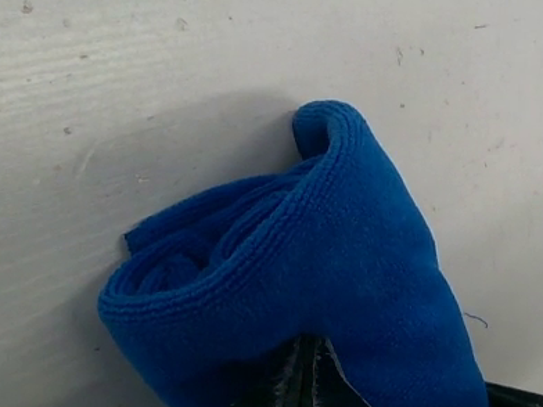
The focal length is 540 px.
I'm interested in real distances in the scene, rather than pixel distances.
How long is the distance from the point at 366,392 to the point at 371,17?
0.15m

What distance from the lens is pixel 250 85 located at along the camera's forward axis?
186 millimetres

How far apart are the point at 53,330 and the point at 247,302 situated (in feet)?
0.19

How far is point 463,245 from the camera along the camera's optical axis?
25.4 centimetres

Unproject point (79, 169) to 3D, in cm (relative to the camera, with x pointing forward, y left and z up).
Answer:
(15.5, 5.1, 0.9)

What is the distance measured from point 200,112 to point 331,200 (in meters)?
0.06

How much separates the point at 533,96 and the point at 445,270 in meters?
0.12

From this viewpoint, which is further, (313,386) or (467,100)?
(467,100)

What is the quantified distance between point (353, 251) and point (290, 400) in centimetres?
5.2

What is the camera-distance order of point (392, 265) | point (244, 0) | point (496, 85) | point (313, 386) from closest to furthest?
point (313, 386) < point (392, 265) < point (244, 0) < point (496, 85)

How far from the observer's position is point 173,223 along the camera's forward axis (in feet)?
0.53

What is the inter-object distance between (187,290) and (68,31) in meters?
0.08

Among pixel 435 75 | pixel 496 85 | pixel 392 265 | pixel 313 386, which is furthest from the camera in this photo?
pixel 496 85

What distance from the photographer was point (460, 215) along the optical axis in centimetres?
25.2

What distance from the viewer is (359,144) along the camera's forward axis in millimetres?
140

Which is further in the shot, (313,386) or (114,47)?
(114,47)

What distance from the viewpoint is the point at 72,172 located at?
0.15 meters

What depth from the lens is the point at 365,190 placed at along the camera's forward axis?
13.8 centimetres

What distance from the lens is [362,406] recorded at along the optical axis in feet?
0.30

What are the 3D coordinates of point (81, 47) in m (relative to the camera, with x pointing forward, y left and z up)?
(0.156, 0.050, 0.041)

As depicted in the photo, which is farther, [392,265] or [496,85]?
[496,85]

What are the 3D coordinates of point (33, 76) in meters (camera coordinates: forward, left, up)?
(0.149, 0.060, 0.032)

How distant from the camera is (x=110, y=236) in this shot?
0.521 feet
